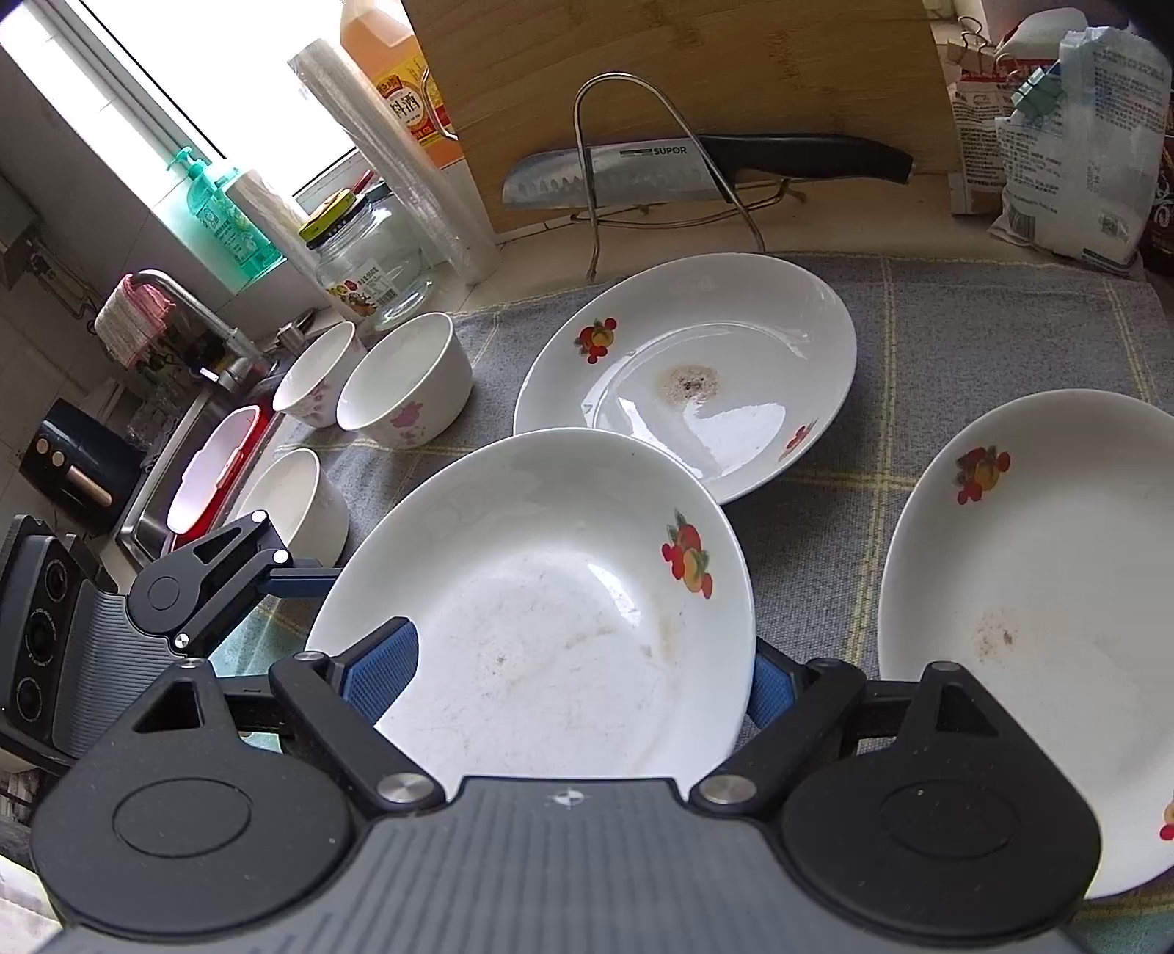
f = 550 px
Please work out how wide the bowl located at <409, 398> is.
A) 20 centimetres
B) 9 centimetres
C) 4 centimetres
B) 9 centimetres
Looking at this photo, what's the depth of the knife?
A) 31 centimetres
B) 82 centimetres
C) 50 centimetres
A) 31 centimetres
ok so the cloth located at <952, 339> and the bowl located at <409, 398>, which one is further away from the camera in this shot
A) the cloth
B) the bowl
B) the bowl
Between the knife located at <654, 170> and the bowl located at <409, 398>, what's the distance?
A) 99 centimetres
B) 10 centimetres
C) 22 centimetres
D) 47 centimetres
C) 22 centimetres
